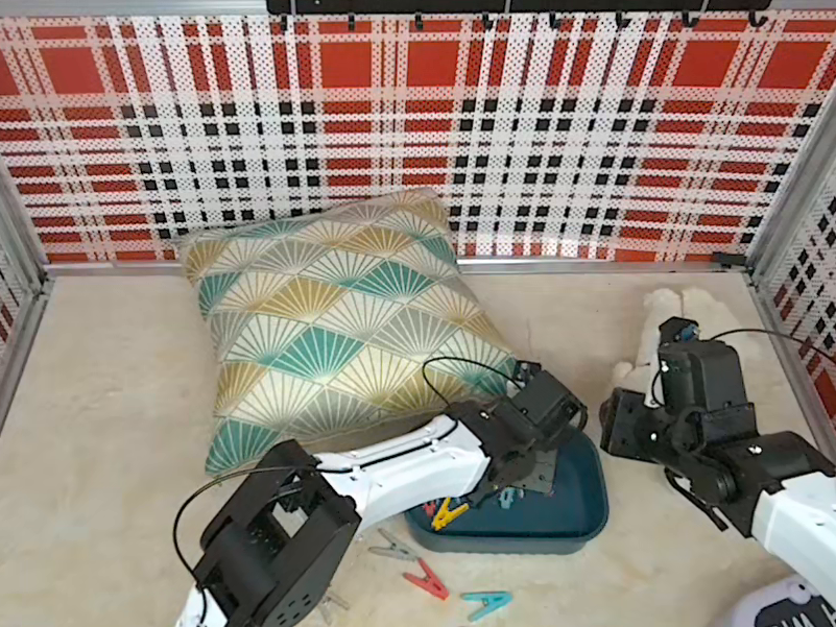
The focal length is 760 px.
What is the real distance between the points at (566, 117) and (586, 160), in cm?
8.5
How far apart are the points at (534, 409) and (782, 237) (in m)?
0.68
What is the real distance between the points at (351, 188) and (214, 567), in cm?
73.8
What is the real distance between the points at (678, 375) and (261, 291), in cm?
52.8
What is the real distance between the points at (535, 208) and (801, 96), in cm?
39.1
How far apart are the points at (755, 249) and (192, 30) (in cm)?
93.6
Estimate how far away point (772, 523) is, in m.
0.56
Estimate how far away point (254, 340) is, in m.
0.95
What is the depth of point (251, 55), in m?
1.00
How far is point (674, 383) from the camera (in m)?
0.66
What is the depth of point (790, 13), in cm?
95.8
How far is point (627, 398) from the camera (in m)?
0.76
